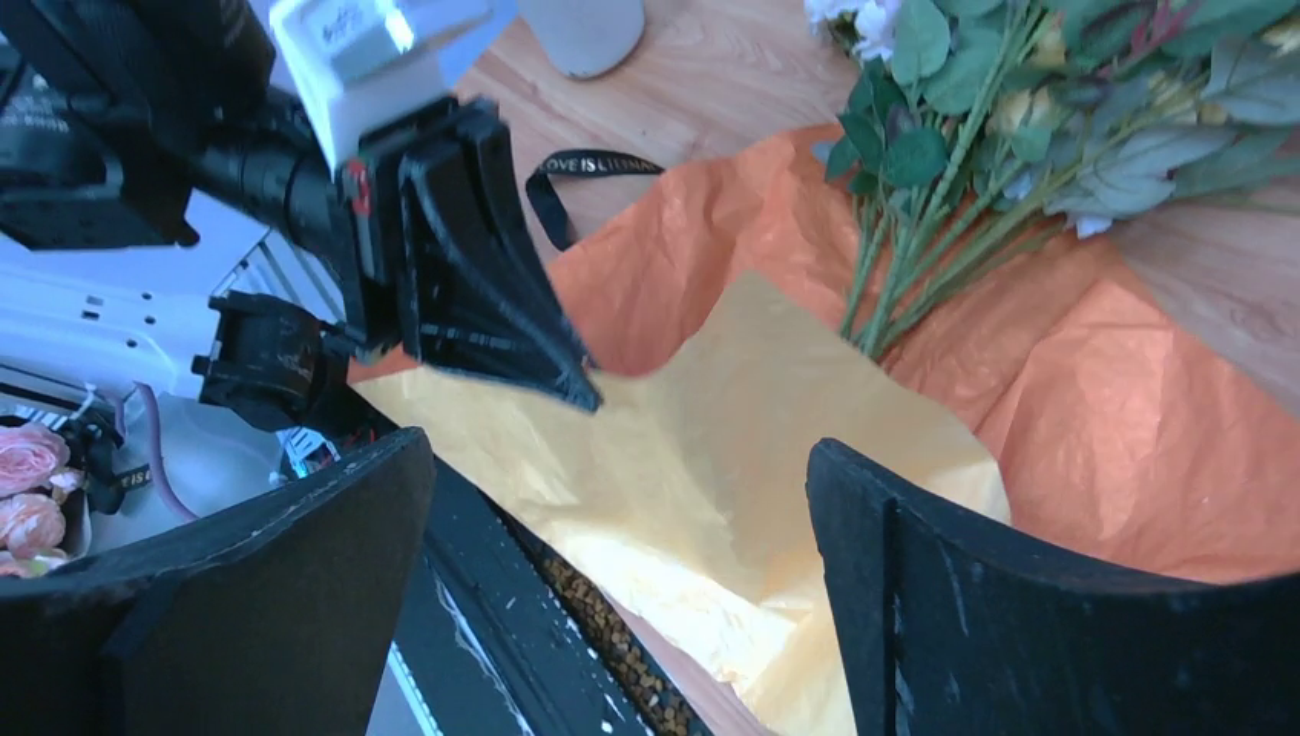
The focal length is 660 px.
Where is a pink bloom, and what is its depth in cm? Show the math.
Position in the image: (34, 448)
Edges: (35, 422), (35, 488)
Size in pixels = 488 − 422 = 66 px
Physical size ≈ 7.1 cm
Depth = focal length × physical size ÷ size in pixels = 660 × 7.1 ÷ 66 = 71.0 cm
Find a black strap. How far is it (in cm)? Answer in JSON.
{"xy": [580, 161], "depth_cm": 56.6}
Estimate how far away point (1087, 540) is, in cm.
32.9
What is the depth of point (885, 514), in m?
0.098
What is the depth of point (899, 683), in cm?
9.4
